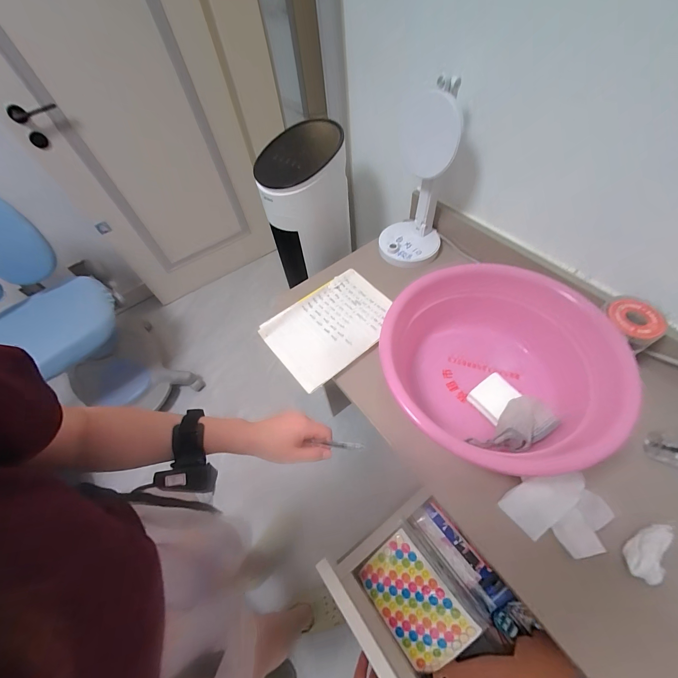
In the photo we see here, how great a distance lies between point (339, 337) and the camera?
0.626 metres

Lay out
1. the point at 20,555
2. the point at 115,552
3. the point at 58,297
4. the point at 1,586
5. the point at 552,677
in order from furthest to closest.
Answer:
the point at 58,297, the point at 552,677, the point at 115,552, the point at 20,555, the point at 1,586

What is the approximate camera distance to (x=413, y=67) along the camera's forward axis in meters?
0.726

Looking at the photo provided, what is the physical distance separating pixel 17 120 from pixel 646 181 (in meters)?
2.050

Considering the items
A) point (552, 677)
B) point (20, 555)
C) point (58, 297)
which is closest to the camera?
point (20, 555)

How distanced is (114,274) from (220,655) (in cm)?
183.5

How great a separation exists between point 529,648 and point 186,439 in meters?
0.552

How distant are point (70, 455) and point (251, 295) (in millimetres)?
1599

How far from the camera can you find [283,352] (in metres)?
0.620

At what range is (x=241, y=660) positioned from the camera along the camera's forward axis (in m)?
0.463

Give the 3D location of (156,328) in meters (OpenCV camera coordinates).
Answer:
(-1.059, -0.060, 1.768)

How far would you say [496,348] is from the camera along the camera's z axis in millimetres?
583

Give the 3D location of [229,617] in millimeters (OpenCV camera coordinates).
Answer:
(-171, 435, 474)

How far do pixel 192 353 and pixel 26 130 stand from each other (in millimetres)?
1091

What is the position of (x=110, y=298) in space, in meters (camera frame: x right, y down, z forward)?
(-0.941, -0.167, 1.256)

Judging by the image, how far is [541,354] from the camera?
53.6 cm

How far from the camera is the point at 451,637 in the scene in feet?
1.356

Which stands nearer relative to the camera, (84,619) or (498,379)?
(84,619)

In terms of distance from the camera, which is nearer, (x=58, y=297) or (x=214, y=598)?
(x=214, y=598)

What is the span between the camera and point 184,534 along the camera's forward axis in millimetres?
444

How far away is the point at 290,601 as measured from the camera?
0.972m

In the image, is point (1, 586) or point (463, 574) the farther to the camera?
point (463, 574)

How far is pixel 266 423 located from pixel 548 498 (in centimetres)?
40.8
